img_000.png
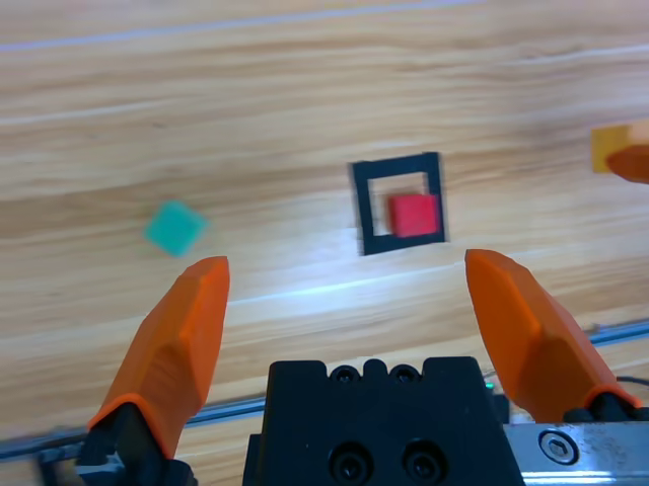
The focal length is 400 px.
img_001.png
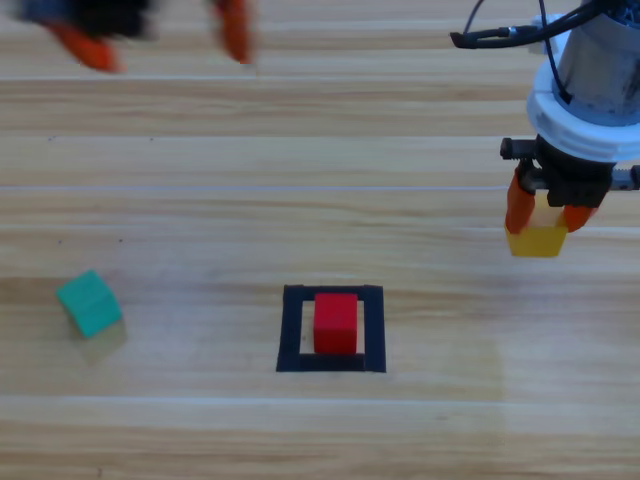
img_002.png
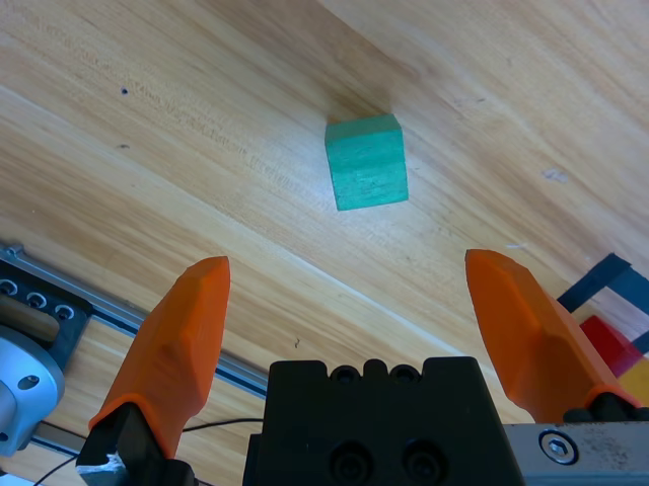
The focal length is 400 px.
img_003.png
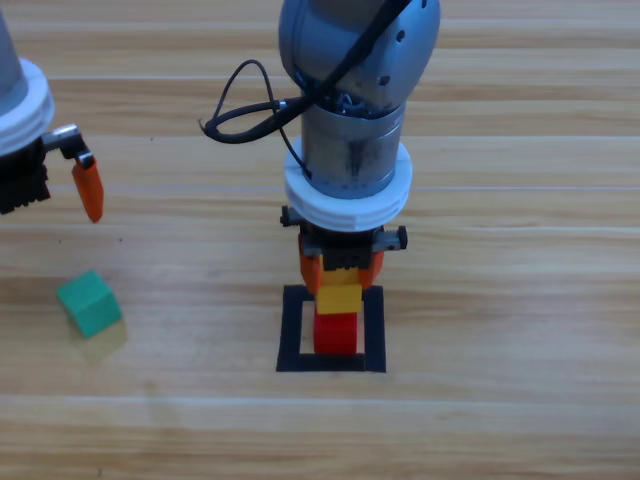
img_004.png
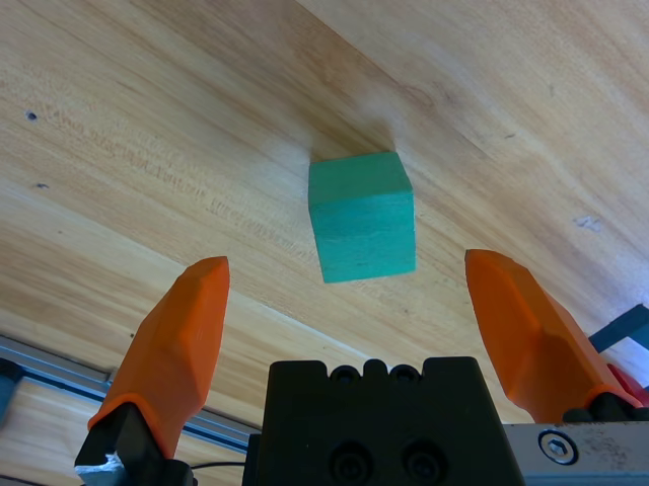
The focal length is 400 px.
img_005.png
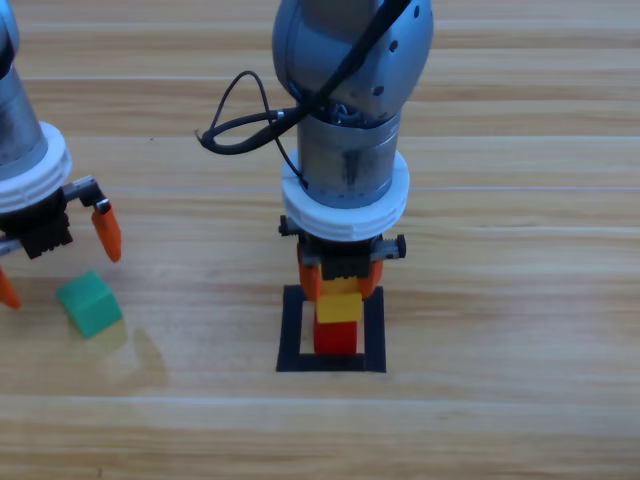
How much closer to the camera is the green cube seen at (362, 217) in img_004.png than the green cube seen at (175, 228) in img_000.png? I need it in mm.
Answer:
227 millimeters
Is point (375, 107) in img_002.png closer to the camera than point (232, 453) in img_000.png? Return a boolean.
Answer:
true
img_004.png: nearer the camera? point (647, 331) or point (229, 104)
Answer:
point (229, 104)
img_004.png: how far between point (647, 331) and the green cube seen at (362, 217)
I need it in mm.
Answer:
225 millimeters
